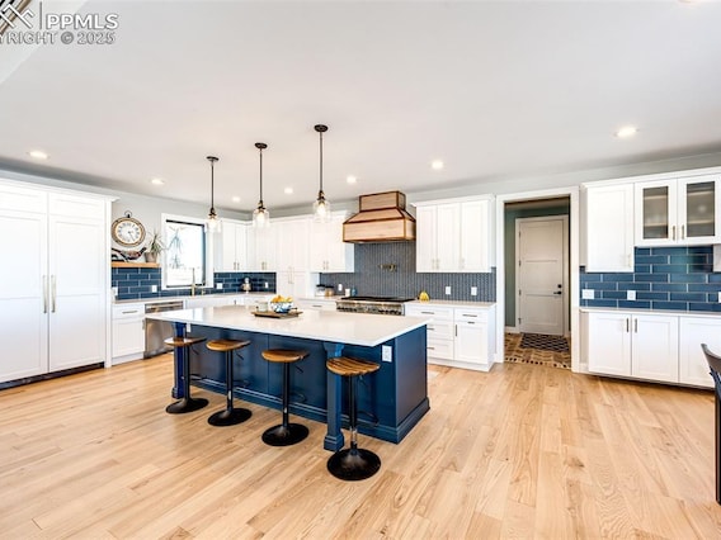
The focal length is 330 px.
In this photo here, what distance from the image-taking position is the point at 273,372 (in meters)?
3.21

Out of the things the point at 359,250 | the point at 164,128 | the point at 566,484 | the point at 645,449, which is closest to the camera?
the point at 566,484

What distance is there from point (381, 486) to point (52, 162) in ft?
15.8

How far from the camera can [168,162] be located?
3.83 metres

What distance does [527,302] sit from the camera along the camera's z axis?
21.5 ft

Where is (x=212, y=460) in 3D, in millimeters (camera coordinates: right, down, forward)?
(-1027, 1328, 2325)

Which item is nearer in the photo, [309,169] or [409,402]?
[409,402]

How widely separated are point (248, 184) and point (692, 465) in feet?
17.3

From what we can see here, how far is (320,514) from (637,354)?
377cm

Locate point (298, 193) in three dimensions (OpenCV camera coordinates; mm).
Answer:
(-988, -1238, 5360)

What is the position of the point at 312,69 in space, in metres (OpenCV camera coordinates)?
(-0.29, -1.22, 2.02)

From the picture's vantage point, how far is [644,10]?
61.2 inches

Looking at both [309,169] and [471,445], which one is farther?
[309,169]

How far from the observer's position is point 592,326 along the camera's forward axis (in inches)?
151

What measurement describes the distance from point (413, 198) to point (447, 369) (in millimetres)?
2686

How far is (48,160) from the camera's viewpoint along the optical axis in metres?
3.75

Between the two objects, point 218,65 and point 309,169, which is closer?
point 218,65

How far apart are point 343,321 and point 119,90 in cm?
234

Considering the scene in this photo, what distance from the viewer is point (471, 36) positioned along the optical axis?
1.73 metres

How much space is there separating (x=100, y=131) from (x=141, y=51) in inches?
59.7

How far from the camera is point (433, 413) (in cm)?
304

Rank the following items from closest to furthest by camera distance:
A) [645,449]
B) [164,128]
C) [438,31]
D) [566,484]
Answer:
1. [438,31]
2. [566,484]
3. [645,449]
4. [164,128]

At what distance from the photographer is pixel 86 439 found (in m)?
2.63
